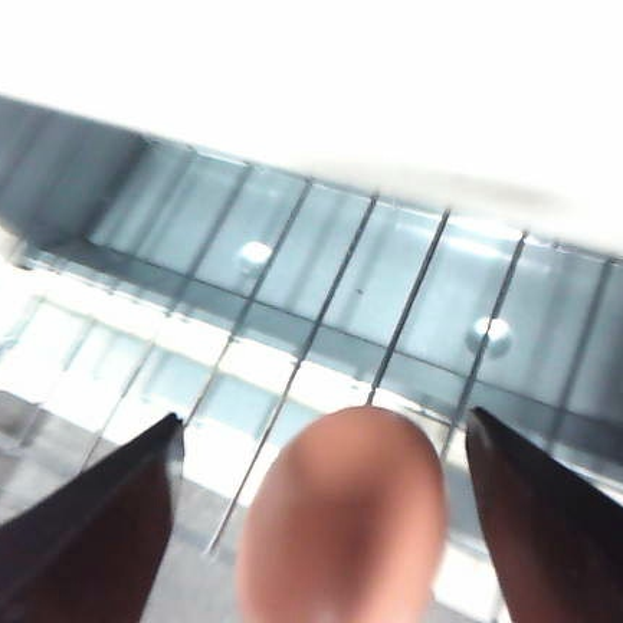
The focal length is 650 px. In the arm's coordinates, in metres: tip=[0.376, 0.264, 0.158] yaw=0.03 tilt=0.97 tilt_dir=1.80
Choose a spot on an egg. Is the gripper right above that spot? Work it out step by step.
Egg: at (344, 515)
Spot straight below the gripper: (351, 460)
Offset right in the image ≈ -0.001 m
Offset up in the image ≈ -0.011 m
Image right, in the arm's axes = (cos(yaw), sin(yaw)) = (cos(0.03), sin(0.03)) = (1.000, 0.030)
Image up, in the arm's axes = (-sin(yaw), cos(yaw)) = (-0.030, 1.000)
Move = offset right × image right + offset up × image up = -0.001 × (1.000, 0.030) + (-0.011) × (-0.030, 1.000) = (-0.001, -0.011) m
Target = tip + move = (0.376, 0.264) + (-0.001, -0.011) = (0.375, 0.253) m
Length of the move = √((-0.001)² + (-0.011)²) = 0.011 m
Lined up (within 0.02 m)? 0.011 < 0.02, so yes
